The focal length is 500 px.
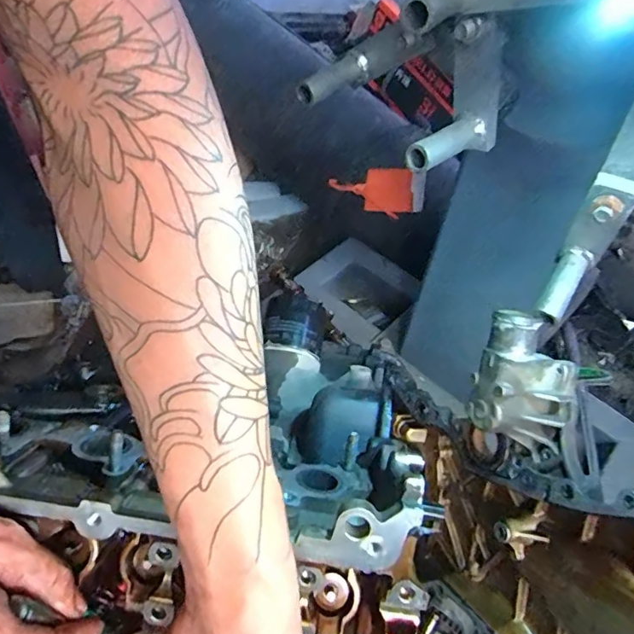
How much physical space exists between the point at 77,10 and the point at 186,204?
0.066m

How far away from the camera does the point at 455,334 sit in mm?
685

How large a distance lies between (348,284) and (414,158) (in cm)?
63.5

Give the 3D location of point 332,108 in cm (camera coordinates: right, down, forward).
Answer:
(3.1, -41.9, 100.1)

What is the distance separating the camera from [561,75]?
347 millimetres

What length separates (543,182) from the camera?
17.60 inches

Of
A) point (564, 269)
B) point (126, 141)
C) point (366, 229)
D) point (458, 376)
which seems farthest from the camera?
point (366, 229)

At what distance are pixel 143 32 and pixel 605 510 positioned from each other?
0.381 metres

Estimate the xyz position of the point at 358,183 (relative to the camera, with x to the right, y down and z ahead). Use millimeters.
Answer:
(78, -252, 935)

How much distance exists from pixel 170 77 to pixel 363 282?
0.801 m

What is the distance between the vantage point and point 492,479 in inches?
16.92

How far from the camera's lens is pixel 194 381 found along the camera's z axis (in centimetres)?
19.4

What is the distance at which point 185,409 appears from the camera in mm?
197

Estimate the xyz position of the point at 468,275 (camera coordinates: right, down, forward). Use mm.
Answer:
(188, -52, 620)

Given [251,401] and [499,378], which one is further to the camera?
[499,378]

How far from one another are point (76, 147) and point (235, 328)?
8.8 centimetres

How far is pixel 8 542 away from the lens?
23.8 cm

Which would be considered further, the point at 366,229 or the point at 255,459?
the point at 366,229

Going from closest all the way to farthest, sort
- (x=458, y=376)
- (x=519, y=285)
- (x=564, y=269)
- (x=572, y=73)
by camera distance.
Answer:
(x=572, y=73), (x=564, y=269), (x=519, y=285), (x=458, y=376)

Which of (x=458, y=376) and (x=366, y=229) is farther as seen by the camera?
(x=366, y=229)

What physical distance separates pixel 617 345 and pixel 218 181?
1022 millimetres

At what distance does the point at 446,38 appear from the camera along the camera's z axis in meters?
0.362

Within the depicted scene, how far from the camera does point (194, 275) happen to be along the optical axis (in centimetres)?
18.6
